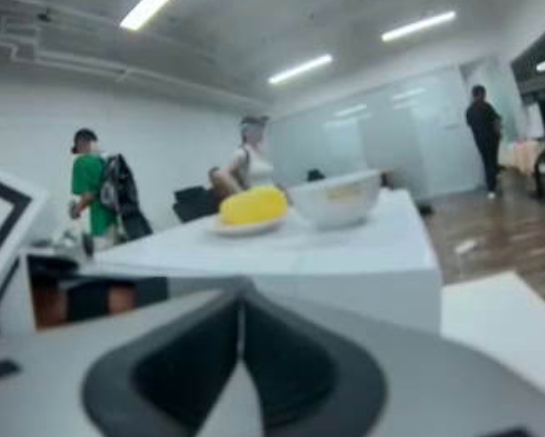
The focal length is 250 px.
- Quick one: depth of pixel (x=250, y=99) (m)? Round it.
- 4.82 m.
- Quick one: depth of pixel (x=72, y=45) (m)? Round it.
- 2.05 m.
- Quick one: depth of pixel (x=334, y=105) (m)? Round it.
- 4.98 m.
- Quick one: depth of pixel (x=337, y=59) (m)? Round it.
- 4.65 m.
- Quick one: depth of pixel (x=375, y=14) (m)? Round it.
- 3.58 m.
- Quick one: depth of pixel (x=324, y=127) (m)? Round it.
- 5.20 m.
